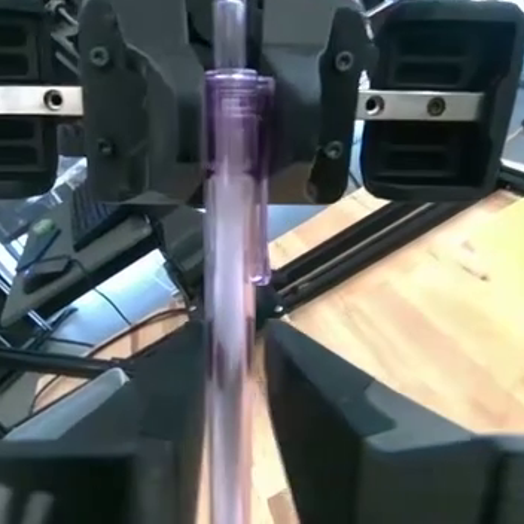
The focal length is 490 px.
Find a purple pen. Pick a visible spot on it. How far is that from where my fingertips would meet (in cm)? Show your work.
Where the fingertips would meet: pixel (241, 338), depth ≈ 10.9 cm
Purple pen: pixel (232, 241), depth ≈ 10.6 cm
Forward = object depth − fingertip depth = 10.6 − 10.9 = -0.3 cm
Right of the fingertips ≈ -0.2 cm
Down from the fingertips ≈ -2.2 cm
Total distance = √(forward² + right² + down²) = √((-0.3)² + (-0.2)² + (-2.2)²) = 2.2 cm
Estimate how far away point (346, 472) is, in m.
0.063
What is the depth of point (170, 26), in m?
0.115
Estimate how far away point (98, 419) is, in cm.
6.3
